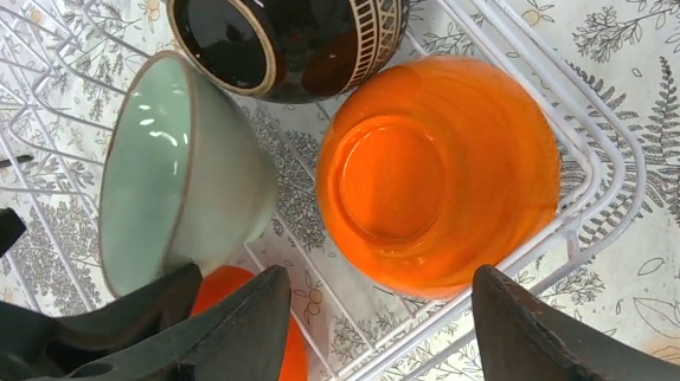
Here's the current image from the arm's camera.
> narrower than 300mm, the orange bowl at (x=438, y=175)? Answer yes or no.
Yes.
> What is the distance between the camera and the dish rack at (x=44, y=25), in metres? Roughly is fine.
About 0.42m.
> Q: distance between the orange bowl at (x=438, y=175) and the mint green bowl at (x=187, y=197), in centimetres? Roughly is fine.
About 10cm.
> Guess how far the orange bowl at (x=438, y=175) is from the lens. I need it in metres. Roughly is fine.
About 0.19m.
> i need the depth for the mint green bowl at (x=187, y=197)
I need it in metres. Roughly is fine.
About 0.21m.
